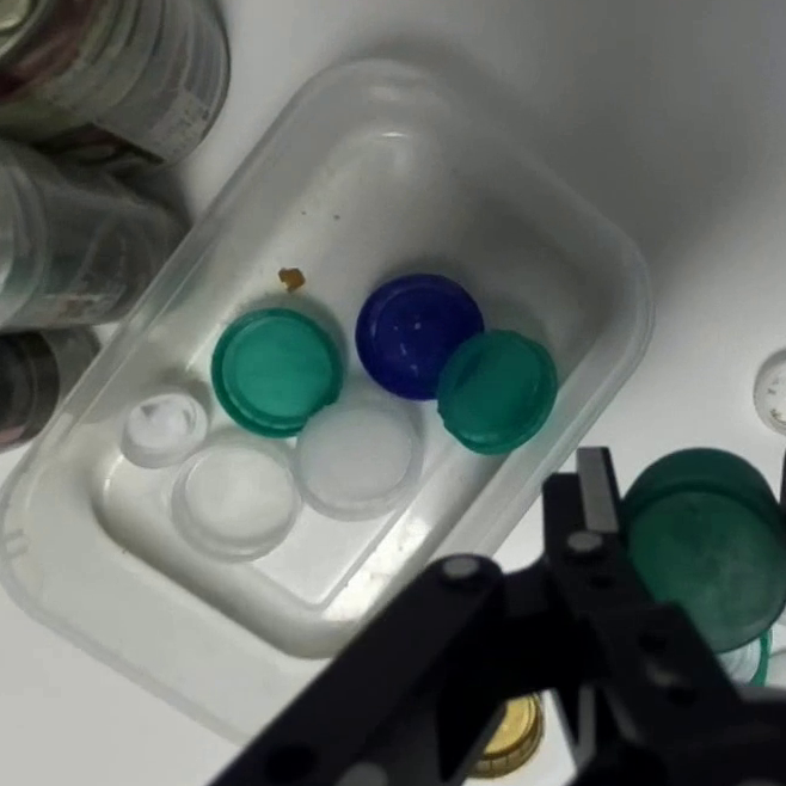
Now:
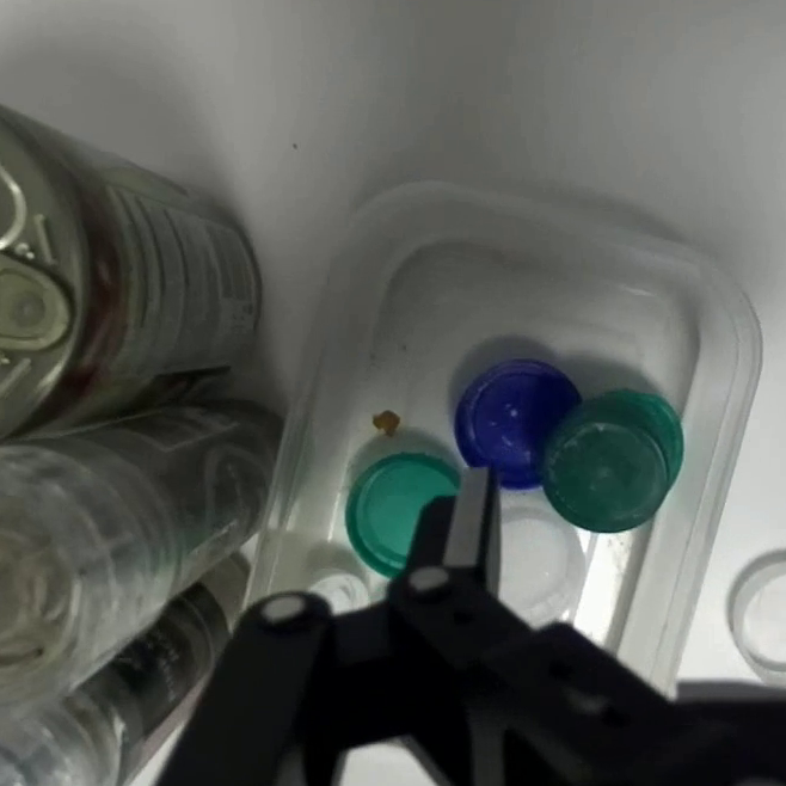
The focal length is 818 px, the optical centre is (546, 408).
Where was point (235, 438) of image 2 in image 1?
[139, 218]
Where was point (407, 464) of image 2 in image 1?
[296, 323]
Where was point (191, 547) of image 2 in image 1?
[49, 291]
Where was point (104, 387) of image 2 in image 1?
[32, 102]
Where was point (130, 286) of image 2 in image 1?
[98, 19]
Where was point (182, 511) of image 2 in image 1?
[57, 253]
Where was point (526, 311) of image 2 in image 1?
[461, 232]
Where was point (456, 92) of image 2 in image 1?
[480, 7]
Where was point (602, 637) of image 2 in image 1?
[408, 553]
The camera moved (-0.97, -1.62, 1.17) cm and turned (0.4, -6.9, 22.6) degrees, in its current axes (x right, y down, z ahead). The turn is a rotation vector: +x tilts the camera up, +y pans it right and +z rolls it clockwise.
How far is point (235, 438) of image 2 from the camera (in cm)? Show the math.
In image 1: (139, 218)
Lens distortion: small
Without the rotation = (139, 218) rotated by (-0.4, 6.9, -22.6) degrees = (216, 377)
Disparity in y = 377 − 438 = -61 px
Pixels from centre = 377 − 408 = -31 px
Depth = (focal length × move down − pixels from centre × move ahead) / disparity = (818 × (-1.62) − (-31) × 1.17) / (-61) = (-1325.16 − (-36.27)) / (-61) = -1288.89 / (-61) = 21.1 cm
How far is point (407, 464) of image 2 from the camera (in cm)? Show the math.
In image 1: (296, 323)
Lens distortion: small
Without the rotation = (296, 323) rotated by (-0.4, 6.9, -22.6) degrees = (386, 412)
Disparity in y = 412 − 464 = -52 px
Pixels from centre = 412 − 408 = 4 px
Depth = (focal length × move down − pixels from centre × move ahead) / disparity = (818 × (-1.62) − 4 × 1.17) / (-52) = (-1325.16 − 4.68) / (-52) = -1329.84 / (-52) = 25.6 cm
